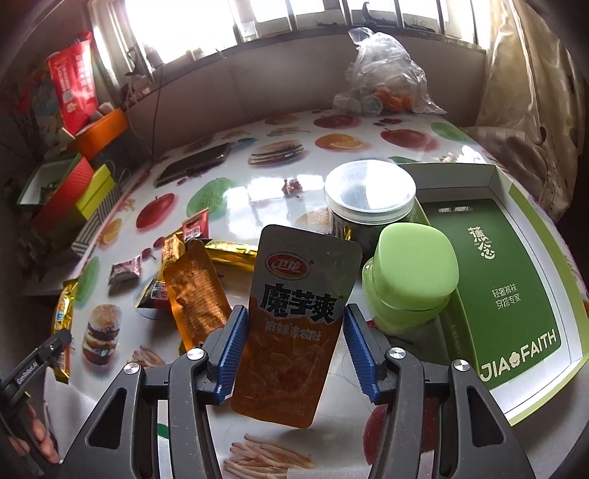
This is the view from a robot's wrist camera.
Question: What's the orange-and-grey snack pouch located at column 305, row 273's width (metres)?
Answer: About 0.048 m across.

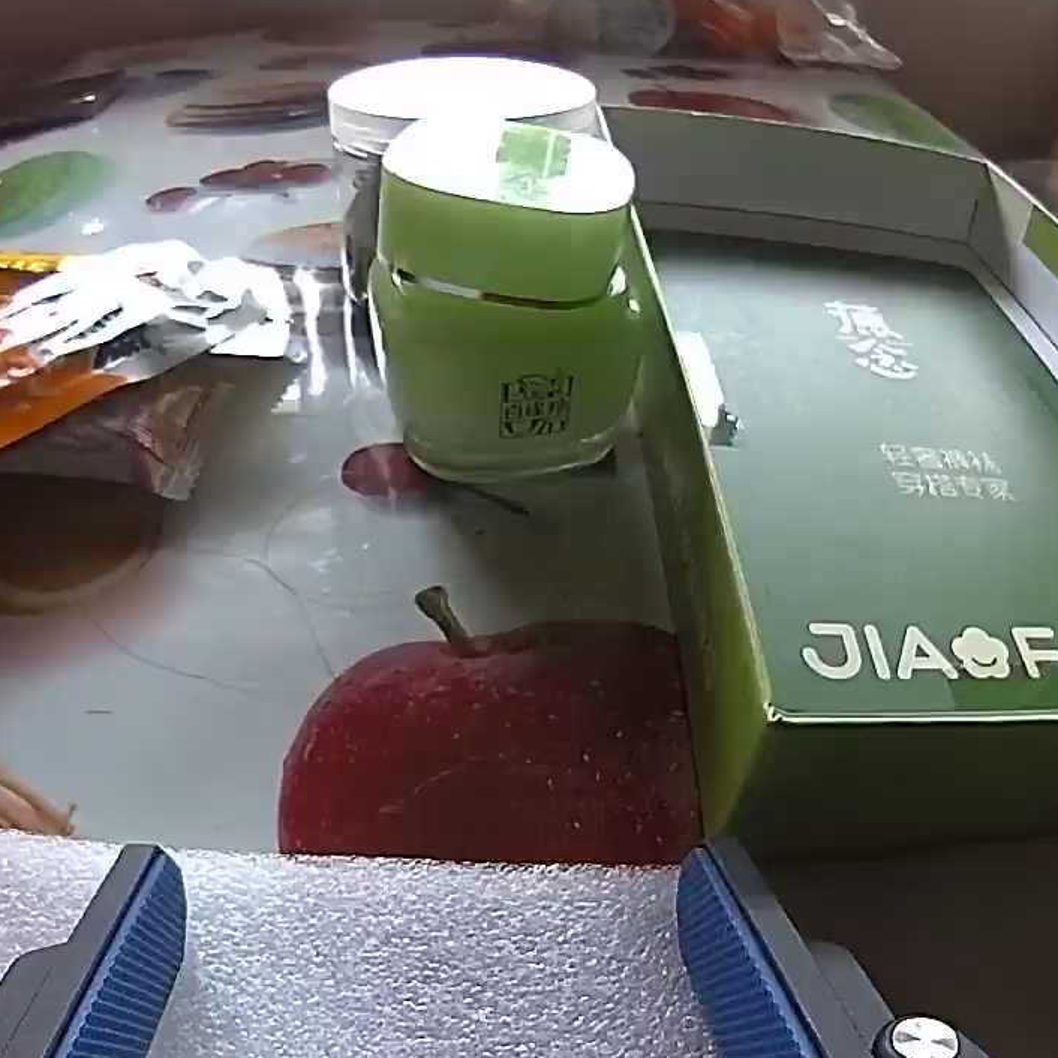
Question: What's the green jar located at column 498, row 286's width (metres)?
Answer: About 0.049 m across.

